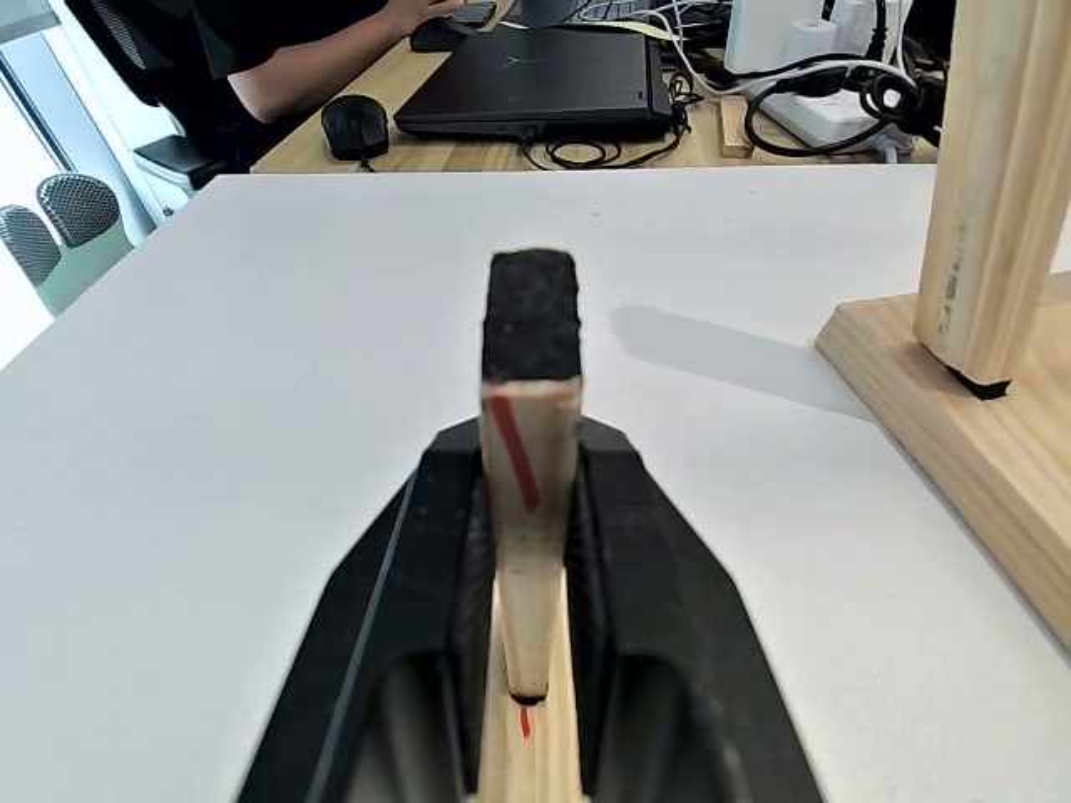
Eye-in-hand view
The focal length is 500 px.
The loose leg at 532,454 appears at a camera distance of 6.9 cm.
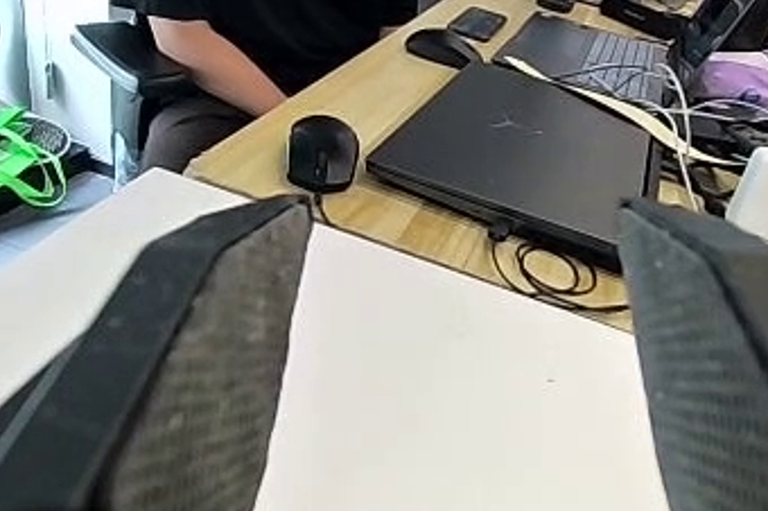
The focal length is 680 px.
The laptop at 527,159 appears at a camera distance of 66.1 cm.
